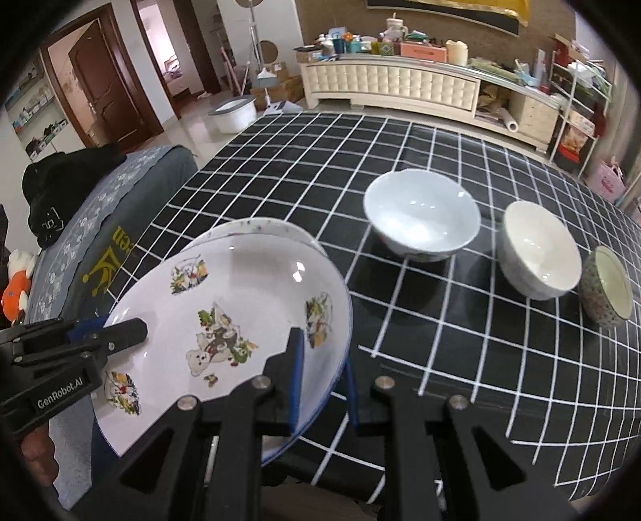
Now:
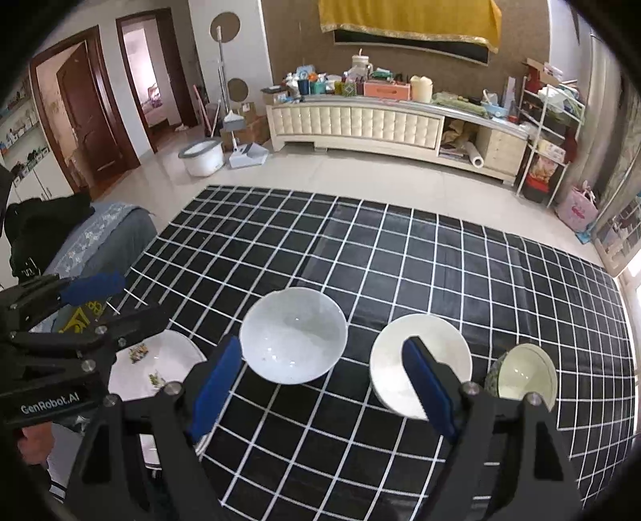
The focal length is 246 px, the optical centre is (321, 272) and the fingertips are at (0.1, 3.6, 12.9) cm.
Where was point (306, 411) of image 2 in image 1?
[436, 303]
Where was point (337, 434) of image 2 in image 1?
[473, 329]
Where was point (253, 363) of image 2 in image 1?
[388, 232]
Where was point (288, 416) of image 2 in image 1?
[417, 311]
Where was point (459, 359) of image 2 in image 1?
[566, 251]
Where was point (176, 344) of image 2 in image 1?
[270, 228]
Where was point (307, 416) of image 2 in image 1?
[439, 307]
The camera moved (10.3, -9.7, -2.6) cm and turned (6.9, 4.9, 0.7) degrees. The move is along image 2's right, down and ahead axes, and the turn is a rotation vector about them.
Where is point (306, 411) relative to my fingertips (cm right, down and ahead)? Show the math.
Same point in image 1: (436, 303)
Lens distortion: too large to triangulate
Estimated depth ~ 23.3 cm
Right of the camera ~ -1.6 cm
Down from the camera ~ 15.0 cm
From the fingertips = (right, down, depth) - fingertips = (-1.6, 15.0, 23.3) - (0.1, 3.6, 12.9) = (-1.7, 11.4, 10.4) cm
Would closing now pinch that exact spot? no
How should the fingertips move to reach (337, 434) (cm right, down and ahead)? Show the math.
Same point in image 1: (473, 329)
Lens distortion: too large to triangulate
Estimated depth ~ 21.4 cm
Right of the camera ~ 1.7 cm
Down from the camera ~ 16.9 cm
From the fingertips = (right, down, depth) - fingertips = (1.7, 16.9, 21.4) - (0.1, 3.6, 12.9) = (1.6, 13.3, 8.5) cm
Would closing now pinch that exact spot? no
